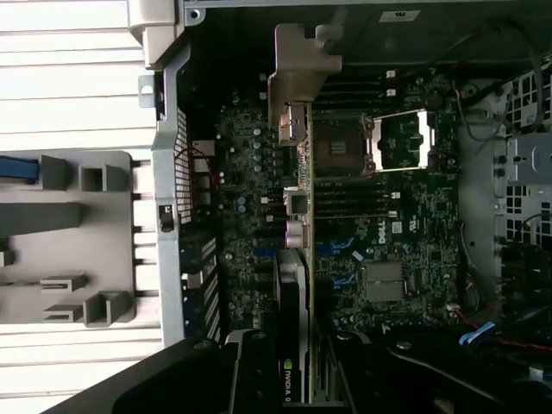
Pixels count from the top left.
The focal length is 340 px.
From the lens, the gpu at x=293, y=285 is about 0.135m away.
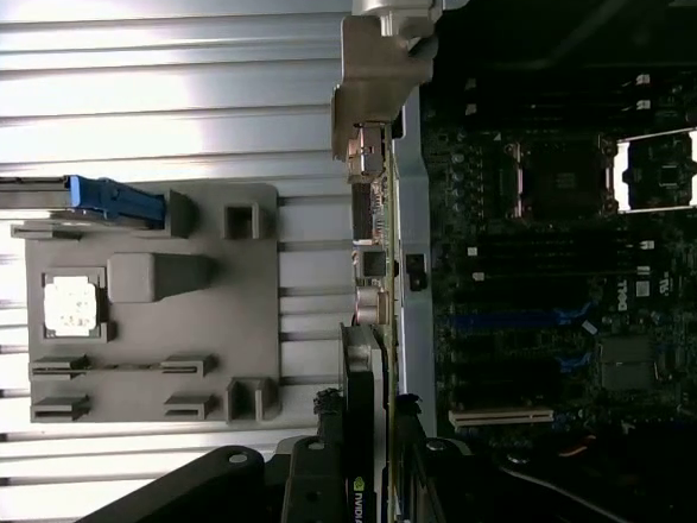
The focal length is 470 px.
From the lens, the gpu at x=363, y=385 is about 0.136m away.
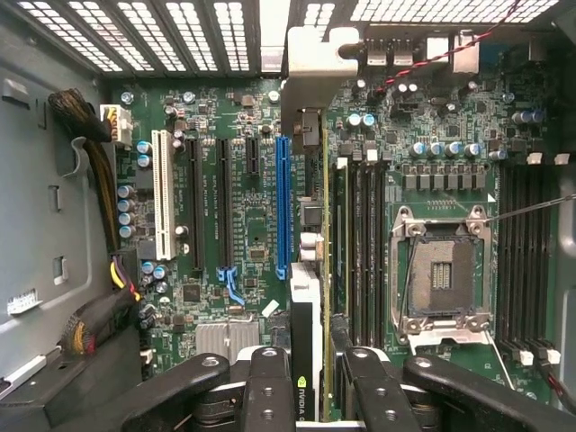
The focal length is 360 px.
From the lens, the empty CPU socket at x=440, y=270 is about 0.260m away.
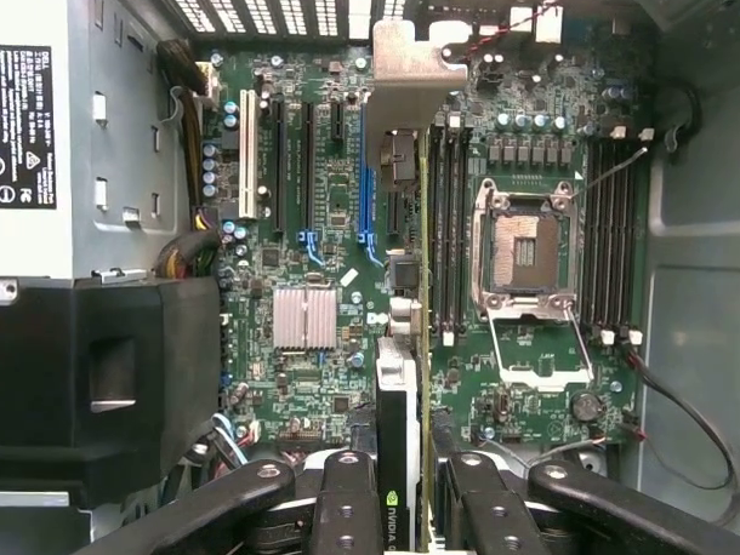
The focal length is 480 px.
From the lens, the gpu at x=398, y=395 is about 0.125m away.
